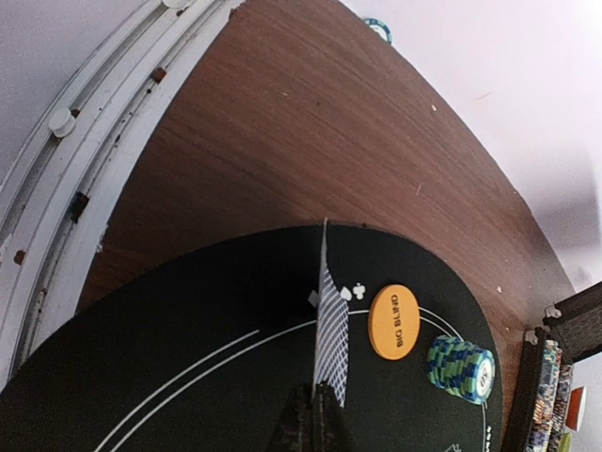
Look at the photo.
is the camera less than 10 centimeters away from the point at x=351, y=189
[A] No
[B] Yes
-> A
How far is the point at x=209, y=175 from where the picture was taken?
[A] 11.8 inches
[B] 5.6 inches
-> B
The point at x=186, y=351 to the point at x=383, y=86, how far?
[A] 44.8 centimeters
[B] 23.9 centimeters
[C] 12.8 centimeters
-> B
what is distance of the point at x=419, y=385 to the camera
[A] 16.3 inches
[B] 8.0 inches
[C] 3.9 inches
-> B
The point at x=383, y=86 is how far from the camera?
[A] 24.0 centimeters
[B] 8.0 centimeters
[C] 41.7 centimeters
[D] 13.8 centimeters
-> A
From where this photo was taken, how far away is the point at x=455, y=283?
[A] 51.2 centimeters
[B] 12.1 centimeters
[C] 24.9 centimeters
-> C
